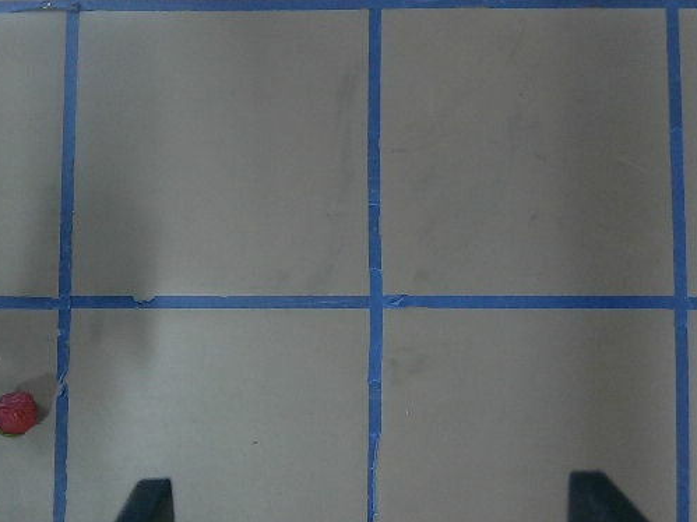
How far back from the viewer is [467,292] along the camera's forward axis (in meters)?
0.507

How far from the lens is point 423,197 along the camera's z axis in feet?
1.669

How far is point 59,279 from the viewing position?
495mm

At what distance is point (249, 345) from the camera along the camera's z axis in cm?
49.9

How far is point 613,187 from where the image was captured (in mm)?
514

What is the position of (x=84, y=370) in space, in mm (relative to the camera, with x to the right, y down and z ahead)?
(-204, 85, 494)

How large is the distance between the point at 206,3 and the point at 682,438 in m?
0.502

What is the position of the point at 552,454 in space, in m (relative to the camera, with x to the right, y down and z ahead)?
(0.156, 0.148, 0.504)

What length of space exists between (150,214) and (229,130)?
0.091 metres

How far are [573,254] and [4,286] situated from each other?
443 millimetres

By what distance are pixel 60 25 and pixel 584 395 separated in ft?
1.648

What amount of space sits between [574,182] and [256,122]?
25.3 centimetres

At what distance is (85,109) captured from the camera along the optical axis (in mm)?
502

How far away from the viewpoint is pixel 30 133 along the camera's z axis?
1.639 feet

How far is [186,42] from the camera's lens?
1.663 ft

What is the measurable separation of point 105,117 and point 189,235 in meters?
0.115

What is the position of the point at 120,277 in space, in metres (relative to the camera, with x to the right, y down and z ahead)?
(-0.177, 0.013, 0.498)

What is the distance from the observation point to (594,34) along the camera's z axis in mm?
518
